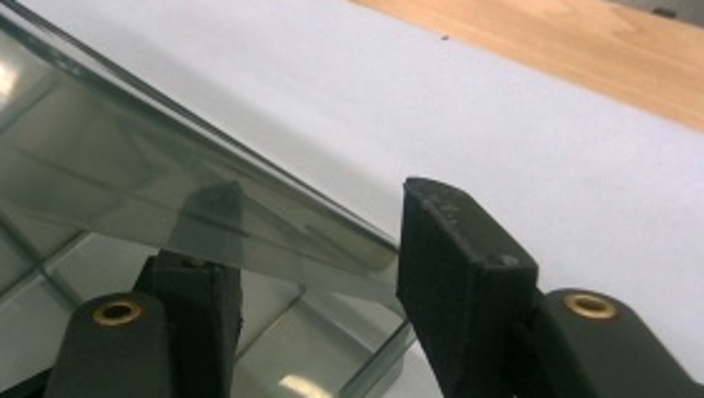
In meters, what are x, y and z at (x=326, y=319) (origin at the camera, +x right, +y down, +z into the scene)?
(-0.009, 0.043, 0.193)

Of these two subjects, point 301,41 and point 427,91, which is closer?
point 427,91

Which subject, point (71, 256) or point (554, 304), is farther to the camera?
point (71, 256)

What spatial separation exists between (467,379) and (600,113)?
0.20 metres

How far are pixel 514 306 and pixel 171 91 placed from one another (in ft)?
0.82

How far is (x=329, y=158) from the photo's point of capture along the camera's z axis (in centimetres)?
24.6

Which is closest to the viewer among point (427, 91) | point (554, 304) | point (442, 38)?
point (554, 304)

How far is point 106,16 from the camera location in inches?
13.38

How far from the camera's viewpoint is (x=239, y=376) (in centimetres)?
18.0

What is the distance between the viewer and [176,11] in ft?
1.10

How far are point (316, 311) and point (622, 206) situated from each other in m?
0.12

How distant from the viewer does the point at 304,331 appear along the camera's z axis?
0.19m

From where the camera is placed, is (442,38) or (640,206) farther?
(442,38)

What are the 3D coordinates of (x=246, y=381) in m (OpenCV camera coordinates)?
(-0.036, 0.063, 0.179)

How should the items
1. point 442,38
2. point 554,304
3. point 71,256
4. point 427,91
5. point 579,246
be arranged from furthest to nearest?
point 442,38 → point 427,91 → point 579,246 → point 71,256 → point 554,304

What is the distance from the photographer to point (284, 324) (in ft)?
0.63

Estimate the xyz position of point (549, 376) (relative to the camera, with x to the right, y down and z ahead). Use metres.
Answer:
(0.024, 0.022, 0.068)

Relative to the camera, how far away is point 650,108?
0.28m

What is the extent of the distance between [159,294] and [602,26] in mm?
320

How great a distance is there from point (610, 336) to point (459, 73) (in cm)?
22.3

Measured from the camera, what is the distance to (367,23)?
12.20 inches

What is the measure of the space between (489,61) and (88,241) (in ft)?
0.67

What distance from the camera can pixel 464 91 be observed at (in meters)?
0.27
